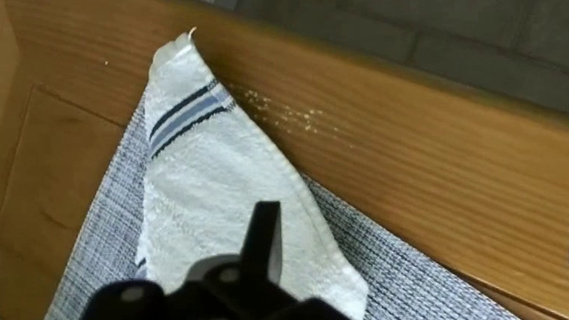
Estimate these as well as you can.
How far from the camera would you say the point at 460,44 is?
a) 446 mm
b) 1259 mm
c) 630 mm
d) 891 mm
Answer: d)
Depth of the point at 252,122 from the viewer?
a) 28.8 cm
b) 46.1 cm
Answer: a)
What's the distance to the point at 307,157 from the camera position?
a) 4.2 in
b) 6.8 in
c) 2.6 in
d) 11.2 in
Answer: d)
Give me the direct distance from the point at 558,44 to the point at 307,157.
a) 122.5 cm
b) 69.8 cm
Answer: b)
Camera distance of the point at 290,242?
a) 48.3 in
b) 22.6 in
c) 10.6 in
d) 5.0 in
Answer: c)
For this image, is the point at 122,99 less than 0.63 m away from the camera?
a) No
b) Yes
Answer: b)
